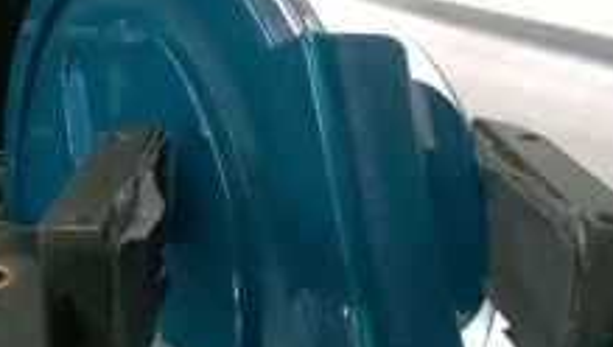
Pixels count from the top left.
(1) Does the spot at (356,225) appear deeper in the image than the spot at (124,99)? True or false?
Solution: false
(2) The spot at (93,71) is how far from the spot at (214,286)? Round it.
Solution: Straight line: 7 cm.
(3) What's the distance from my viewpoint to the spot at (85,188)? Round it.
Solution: Depth: 7 cm.
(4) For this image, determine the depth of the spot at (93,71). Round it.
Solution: That's 14 cm.
